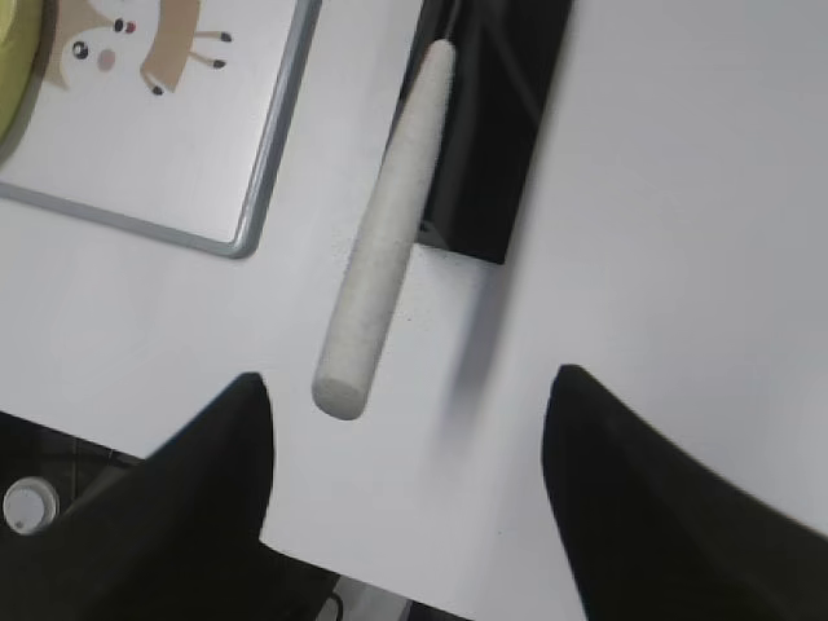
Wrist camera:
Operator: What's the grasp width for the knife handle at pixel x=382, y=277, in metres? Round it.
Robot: 0.02 metres
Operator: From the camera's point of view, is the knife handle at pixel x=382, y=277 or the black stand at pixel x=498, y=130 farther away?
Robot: The black stand
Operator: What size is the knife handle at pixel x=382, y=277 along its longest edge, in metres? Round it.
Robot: 0.13 metres
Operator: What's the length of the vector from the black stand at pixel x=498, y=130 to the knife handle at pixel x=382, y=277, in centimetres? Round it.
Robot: 17 centimetres
